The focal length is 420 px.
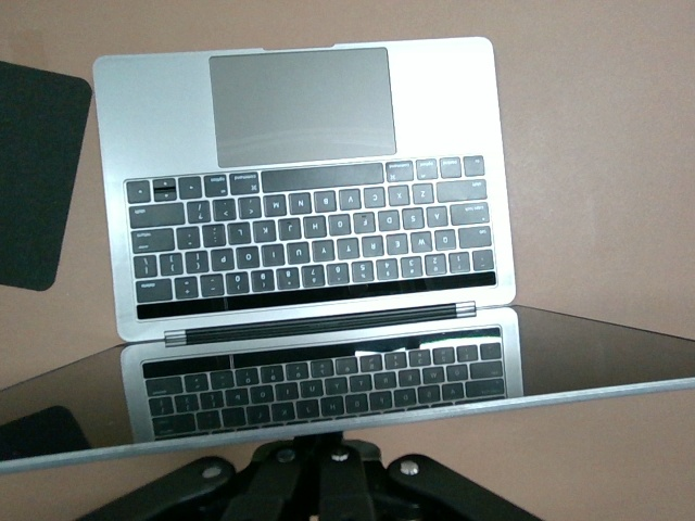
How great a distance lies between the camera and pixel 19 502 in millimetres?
306

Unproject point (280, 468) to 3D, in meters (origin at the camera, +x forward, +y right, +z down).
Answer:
(0.112, -0.019, 0.054)

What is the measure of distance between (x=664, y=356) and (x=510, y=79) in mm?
239

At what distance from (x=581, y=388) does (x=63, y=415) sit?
0.692 ft

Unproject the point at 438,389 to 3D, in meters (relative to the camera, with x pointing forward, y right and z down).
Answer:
(0.214, 0.044, 0.063)

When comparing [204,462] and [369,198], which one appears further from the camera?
[369,198]

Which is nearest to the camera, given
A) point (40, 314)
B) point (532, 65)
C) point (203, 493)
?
point (203, 493)

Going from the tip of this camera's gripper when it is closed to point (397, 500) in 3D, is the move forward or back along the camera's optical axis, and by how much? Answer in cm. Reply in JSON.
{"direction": "back", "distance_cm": 5.8}

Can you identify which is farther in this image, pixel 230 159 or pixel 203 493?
pixel 230 159

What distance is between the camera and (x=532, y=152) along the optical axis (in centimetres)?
33.4

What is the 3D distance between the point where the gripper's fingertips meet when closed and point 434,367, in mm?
96

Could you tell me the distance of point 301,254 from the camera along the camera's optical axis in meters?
0.32

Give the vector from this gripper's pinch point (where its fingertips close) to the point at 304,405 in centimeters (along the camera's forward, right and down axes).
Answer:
(7.2, -1.6, 1.7)

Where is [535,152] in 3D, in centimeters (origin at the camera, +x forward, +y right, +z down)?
(33.4, 14.8, -9.0)

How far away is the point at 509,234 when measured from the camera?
0.33 m

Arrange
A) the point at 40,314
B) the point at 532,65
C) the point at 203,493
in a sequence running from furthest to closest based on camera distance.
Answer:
the point at 532,65 > the point at 40,314 > the point at 203,493

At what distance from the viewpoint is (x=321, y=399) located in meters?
0.24

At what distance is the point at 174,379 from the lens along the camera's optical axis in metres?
0.26

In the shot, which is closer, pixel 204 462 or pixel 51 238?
pixel 204 462

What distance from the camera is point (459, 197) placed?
324mm

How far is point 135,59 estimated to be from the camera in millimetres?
309

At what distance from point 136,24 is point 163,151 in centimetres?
10.1

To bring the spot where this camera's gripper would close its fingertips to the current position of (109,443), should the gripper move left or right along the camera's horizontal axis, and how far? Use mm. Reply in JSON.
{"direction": "left", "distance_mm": 76}

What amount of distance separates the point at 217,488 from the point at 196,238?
9.19 inches

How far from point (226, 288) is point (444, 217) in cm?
17.3

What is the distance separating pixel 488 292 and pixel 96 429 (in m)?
0.27

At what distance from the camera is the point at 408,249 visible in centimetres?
32.2
